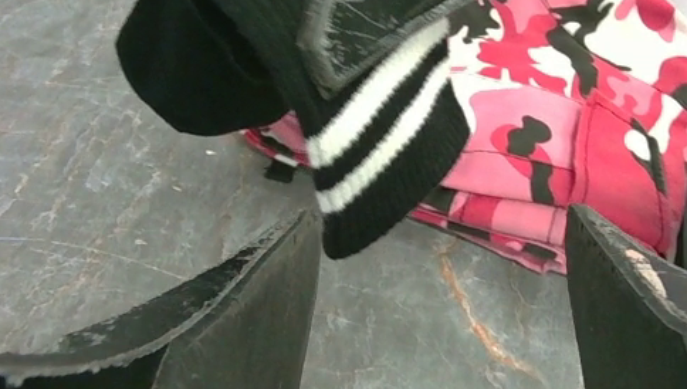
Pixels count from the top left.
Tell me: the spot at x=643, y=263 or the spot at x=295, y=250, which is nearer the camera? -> That would be the spot at x=643, y=263.
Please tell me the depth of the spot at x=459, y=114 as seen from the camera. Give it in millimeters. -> Maybe 204 mm.
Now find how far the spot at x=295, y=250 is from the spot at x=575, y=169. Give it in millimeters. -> Roughly 247 mm.
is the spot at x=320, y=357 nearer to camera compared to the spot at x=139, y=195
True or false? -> True
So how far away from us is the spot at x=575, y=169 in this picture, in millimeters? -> The camera is 330 mm from the spot at x=575, y=169.
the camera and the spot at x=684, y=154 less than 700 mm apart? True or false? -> True
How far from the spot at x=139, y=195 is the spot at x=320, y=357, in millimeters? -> My estimate is 138 mm.
